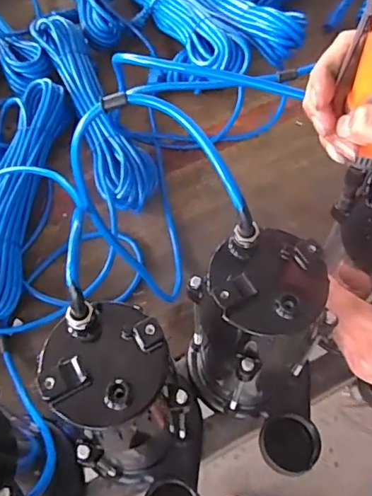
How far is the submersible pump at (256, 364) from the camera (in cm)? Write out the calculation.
Edges: (284, 230), (272, 468)
Real size ~ 19.9 cm
Size in the image = sqrt((284 - 272)**2 + (468 - 230)**2) = 238 px
Focal length ~ 510 px
Depth = focal length * real size / size in the image = 510 * 19.9 / 238 = 42.6 cm
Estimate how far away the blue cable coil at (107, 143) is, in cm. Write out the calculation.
Edges: (46, 16), (142, 209)
Real size ~ 30.4 cm
Size in the image = sqrt((142 - 46)**2 + (209 - 16)**2) = 216 px
Depth = focal length * real size / size in the image = 510 * 30.4 / 216 = 71.8 cm
